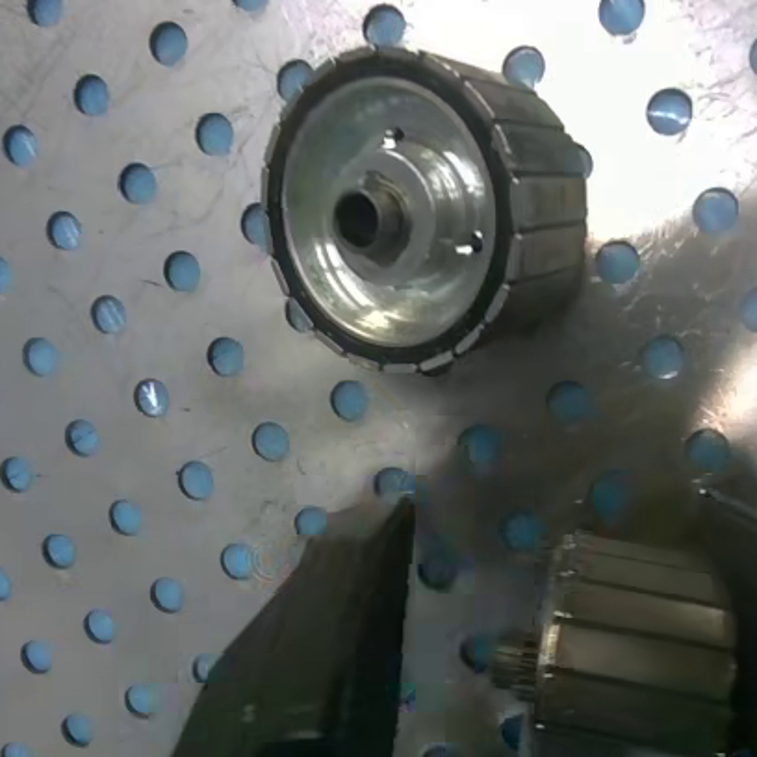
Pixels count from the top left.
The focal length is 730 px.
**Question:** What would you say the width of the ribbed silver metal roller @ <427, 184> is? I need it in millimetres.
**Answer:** around 42 mm

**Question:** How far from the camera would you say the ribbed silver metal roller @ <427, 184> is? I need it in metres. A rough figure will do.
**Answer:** around 0.08 m

